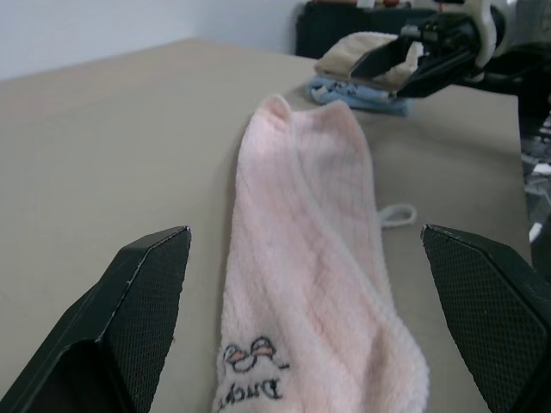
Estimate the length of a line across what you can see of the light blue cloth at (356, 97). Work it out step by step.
Actual size ≈ 16.7 cm
Endpoints: (306, 87), (409, 109)
Apparent size = √((409 - 306)² + (109 - 87)²) = 105 px
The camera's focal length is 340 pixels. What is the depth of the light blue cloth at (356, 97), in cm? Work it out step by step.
Distance = focal length · actual size / apparent size = 340 · 16.7 / 105 = 54.1 cm
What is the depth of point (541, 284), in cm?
6.4
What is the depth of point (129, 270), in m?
0.068
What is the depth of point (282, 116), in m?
0.473
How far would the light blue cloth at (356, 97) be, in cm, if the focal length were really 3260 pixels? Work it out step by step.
Distance = focal length · actual size / apparent size = 3260 · 16.7 / 105 = 518.5 cm
